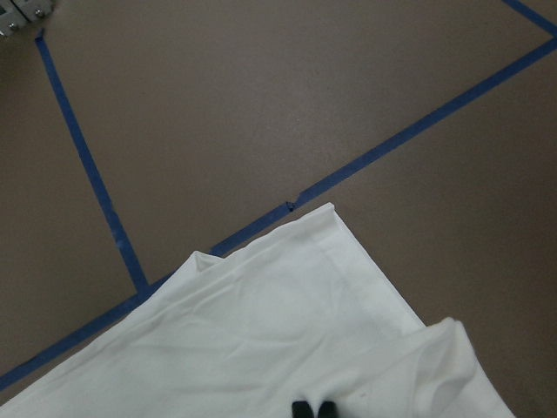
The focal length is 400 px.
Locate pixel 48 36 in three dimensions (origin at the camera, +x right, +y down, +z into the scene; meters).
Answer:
(-0.261, -0.194, 0.453)

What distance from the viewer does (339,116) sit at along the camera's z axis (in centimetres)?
33.7

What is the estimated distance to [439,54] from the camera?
347 mm

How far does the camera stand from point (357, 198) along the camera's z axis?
0.30m

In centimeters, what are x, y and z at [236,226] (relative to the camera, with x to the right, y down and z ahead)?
(-3.3, 1.5, 30.7)

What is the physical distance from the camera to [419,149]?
0.31 m

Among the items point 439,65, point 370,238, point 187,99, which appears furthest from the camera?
point 187,99

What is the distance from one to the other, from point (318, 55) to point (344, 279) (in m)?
0.21

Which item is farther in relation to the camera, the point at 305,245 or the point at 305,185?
the point at 305,185

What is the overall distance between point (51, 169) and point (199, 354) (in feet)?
0.74

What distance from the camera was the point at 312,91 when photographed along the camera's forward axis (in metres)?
0.35

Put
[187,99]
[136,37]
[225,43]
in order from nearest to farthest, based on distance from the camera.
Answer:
1. [187,99]
2. [225,43]
3. [136,37]

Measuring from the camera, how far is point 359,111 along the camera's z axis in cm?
33.6

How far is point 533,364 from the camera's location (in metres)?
0.23

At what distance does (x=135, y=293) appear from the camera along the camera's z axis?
29.7cm

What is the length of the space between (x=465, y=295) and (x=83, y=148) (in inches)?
13.31

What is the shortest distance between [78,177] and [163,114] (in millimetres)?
93

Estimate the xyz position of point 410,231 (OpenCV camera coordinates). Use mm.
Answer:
(92, 16, 282)

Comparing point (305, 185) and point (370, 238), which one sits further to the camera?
point (305, 185)

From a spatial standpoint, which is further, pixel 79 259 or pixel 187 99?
pixel 187 99

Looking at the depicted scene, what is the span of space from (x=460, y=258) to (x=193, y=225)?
19.5 centimetres

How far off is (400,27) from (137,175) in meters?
0.27

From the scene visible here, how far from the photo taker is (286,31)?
0.39 metres
